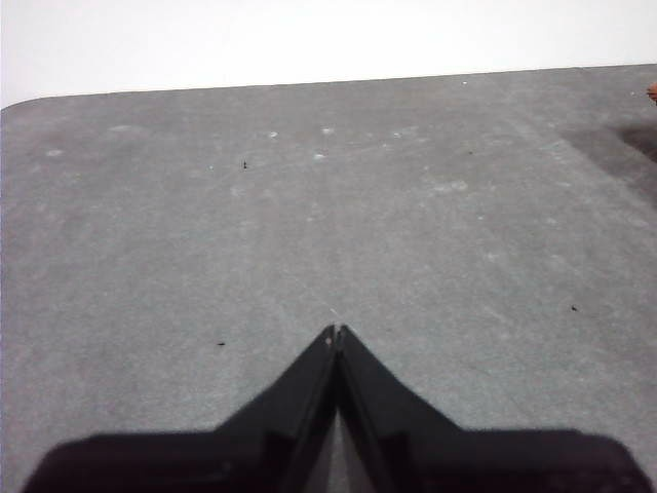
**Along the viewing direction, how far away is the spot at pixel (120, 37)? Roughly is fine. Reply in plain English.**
Depth: 65 centimetres.

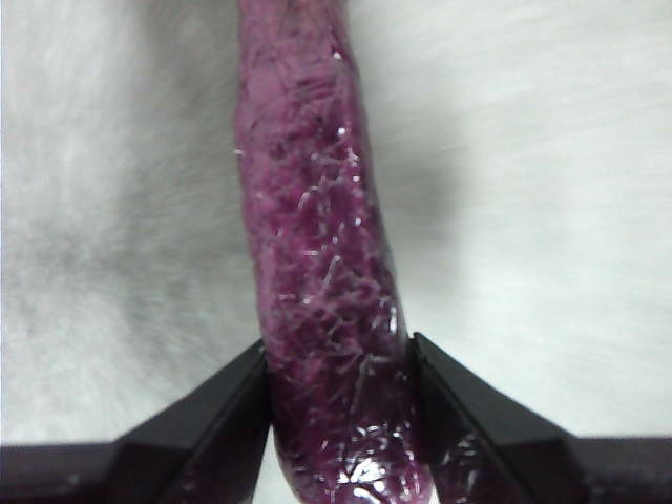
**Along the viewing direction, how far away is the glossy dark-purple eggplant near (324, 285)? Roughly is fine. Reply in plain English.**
Depth: 11 centimetres.

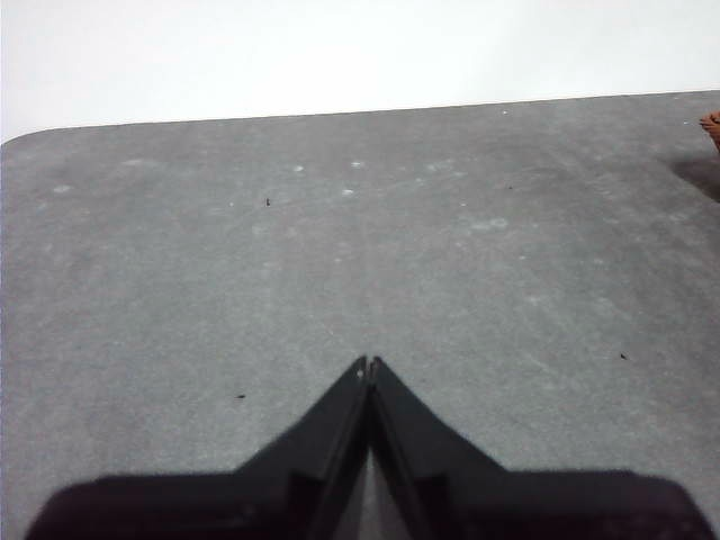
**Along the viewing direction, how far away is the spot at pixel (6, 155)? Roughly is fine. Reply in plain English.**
Depth: 61 centimetres.

